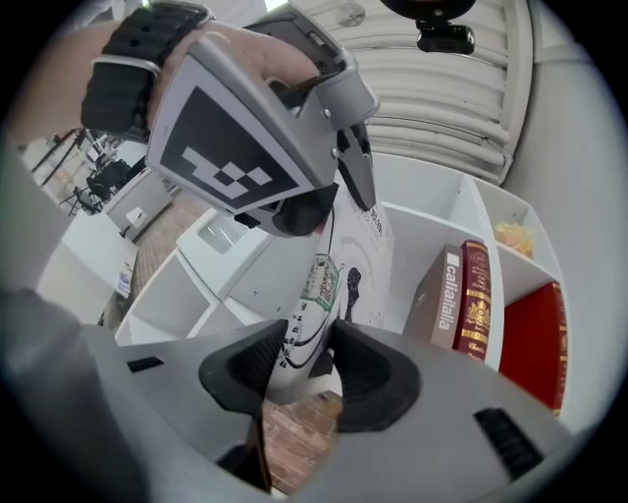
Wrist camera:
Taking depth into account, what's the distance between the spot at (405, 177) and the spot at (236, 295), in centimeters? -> approx. 63.9 centimeters
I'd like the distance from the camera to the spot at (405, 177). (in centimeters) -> approx. 47.2 centimeters
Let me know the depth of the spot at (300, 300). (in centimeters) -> approx. 9.1 centimeters
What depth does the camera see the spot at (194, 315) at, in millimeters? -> approx. 377 millimeters
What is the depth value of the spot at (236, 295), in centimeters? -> approx. 24.3 centimeters
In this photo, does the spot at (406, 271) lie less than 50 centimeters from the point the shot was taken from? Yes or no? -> yes
